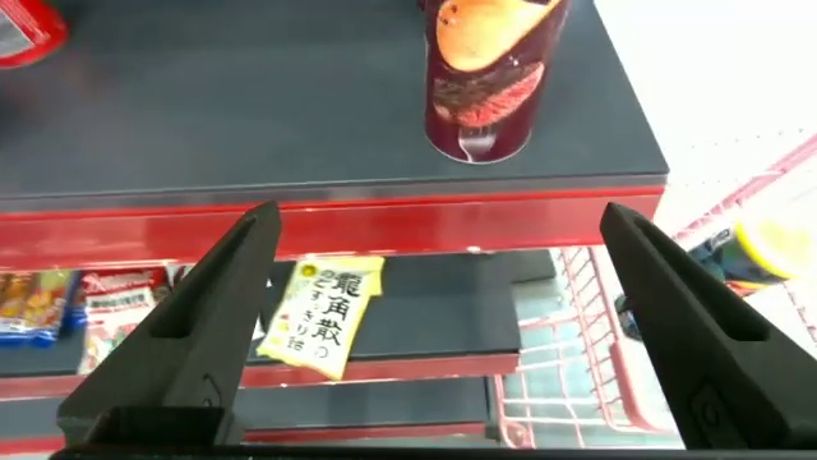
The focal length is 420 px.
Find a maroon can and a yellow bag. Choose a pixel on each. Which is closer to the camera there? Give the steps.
Maroon can: at (492, 77), depth ≈ 19.2 cm
Yellow bag: at (319, 313), depth ≈ 61.6 cm
Depths: 19.2 < 61.6
Answer: maroon can
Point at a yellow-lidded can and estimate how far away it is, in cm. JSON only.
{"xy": [779, 243], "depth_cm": 34.1}
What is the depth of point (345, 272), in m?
0.65
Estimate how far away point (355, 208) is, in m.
0.24
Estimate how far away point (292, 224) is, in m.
0.25
